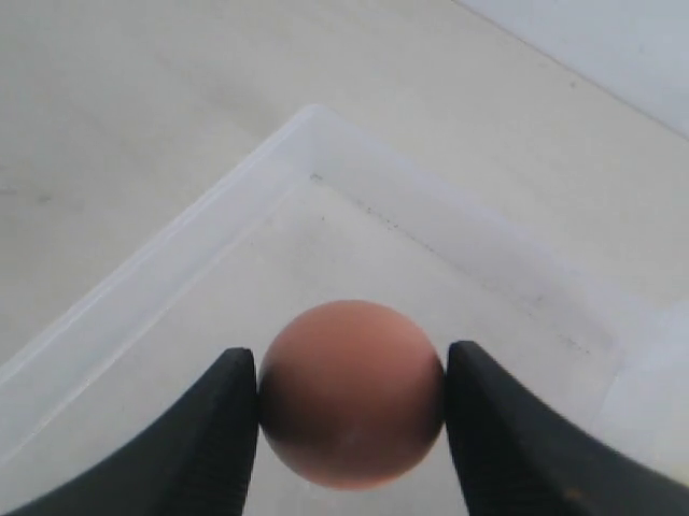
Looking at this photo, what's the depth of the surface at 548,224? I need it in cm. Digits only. 35.1
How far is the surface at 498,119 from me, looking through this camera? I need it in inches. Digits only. 15.4
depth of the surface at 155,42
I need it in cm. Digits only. 40.1
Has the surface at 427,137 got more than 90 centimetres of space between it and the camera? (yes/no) no
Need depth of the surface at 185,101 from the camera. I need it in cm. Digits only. 37.7
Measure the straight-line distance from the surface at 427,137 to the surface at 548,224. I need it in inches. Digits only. 4.0
